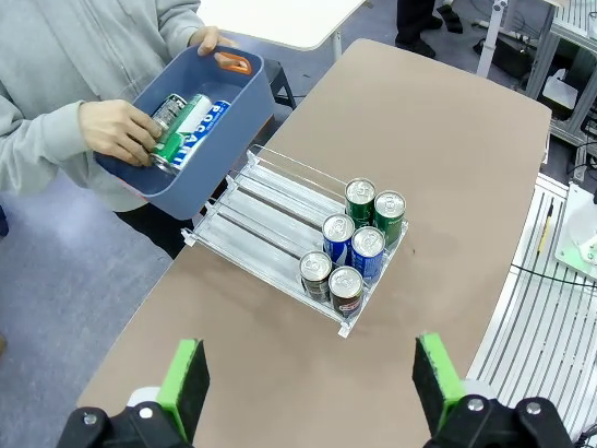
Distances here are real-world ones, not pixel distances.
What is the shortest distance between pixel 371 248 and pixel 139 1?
605 mm

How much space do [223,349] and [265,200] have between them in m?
0.315

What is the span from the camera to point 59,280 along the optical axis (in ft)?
5.905

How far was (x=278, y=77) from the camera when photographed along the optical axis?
1738 mm

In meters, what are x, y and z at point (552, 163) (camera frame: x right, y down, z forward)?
(1.361, -0.324, 1.782)

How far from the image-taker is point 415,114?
0.893 m

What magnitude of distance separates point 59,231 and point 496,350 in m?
2.166

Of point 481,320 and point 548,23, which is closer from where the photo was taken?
point 481,320

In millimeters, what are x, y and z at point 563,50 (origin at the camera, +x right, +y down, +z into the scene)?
(1530, -1005, 1749)

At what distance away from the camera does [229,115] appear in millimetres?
608

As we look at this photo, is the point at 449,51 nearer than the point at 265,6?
No

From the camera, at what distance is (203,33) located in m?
0.680

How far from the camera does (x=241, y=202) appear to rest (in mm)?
818

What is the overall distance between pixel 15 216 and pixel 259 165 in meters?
2.087

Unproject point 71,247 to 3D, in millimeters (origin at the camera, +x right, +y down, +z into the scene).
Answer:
(-1235, 129, 1889)

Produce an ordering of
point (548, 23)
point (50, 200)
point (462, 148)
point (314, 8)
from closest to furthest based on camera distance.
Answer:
point (462, 148)
point (314, 8)
point (548, 23)
point (50, 200)

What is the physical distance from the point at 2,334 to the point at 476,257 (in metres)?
2.262

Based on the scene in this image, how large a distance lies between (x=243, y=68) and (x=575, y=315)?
2.972ft

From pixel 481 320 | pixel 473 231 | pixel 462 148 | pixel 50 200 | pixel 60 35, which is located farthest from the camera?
pixel 50 200

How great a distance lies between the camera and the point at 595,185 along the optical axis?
1699 mm

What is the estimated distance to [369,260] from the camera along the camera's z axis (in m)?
0.594

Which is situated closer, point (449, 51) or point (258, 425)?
point (258, 425)

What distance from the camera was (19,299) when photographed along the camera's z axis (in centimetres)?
176.3
